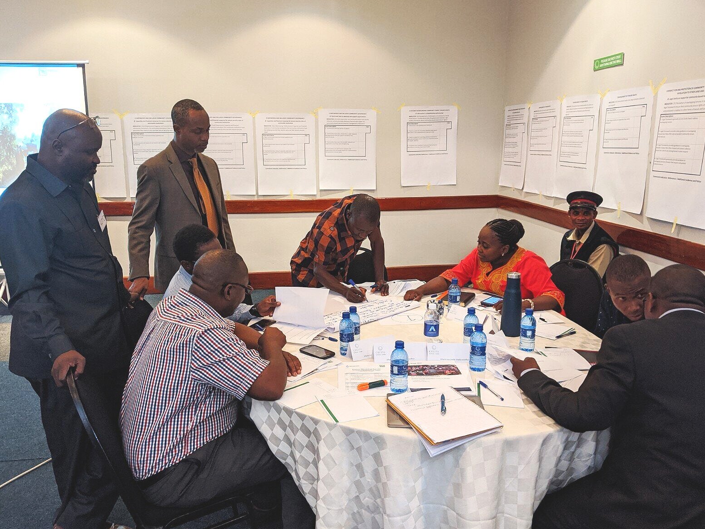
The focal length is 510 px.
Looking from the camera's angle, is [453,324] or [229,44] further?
[229,44]

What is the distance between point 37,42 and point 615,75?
479 cm

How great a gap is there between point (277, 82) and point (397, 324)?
3.34 metres

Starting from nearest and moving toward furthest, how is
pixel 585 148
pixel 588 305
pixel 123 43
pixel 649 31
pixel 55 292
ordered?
1. pixel 55 292
2. pixel 588 305
3. pixel 649 31
4. pixel 585 148
5. pixel 123 43

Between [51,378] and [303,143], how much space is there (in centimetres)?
355

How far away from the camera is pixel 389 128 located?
16.9 ft

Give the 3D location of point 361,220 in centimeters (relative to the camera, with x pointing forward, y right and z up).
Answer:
(282, 5, 24)

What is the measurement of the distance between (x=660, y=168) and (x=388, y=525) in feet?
9.26

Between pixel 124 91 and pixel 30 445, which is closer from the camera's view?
pixel 30 445

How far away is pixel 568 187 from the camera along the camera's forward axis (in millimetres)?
4136

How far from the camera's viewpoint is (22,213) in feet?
6.23

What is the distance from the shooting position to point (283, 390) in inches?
67.6

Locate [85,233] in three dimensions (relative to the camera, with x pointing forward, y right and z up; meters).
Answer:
(2.09, -1.08, 0.12)

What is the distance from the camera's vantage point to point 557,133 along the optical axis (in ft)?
14.0

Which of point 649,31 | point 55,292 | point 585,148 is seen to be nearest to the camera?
point 55,292

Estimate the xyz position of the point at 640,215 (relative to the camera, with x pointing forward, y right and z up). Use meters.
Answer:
(3.40, 1.91, 0.33)

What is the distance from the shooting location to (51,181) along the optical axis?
199 cm

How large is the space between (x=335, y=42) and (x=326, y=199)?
1.50m

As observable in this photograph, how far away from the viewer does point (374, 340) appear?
2.15 metres

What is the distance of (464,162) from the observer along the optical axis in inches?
211

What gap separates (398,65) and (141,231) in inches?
123

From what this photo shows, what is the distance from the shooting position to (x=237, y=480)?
172 centimetres

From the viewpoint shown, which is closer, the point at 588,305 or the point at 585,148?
the point at 588,305
